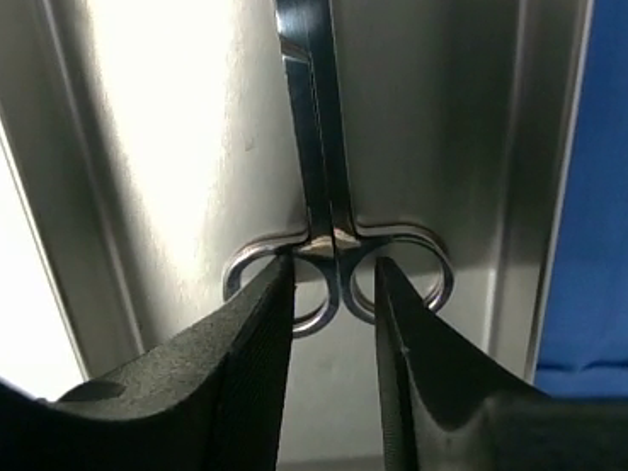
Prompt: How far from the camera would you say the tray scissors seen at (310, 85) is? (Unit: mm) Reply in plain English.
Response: Somewhere near 125 millimeters.

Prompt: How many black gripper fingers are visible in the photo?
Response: Two black gripper fingers are visible.

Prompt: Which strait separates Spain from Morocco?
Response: The Strait of Gibraltar separates Spain from Morocco.

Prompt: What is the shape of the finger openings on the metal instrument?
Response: The finger openings are rounded loops.

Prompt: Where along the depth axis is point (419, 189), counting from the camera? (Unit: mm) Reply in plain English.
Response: The camera is 141 millimeters from point (419, 189).

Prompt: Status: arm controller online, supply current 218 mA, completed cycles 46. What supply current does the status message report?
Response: The reported supply current is 218 mA.

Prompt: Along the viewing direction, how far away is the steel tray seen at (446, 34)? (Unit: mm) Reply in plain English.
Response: Maybe 121 millimeters.

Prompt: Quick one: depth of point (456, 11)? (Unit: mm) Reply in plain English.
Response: About 119 millimeters from the camera.

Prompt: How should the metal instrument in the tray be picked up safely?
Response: Gently, by its handles.

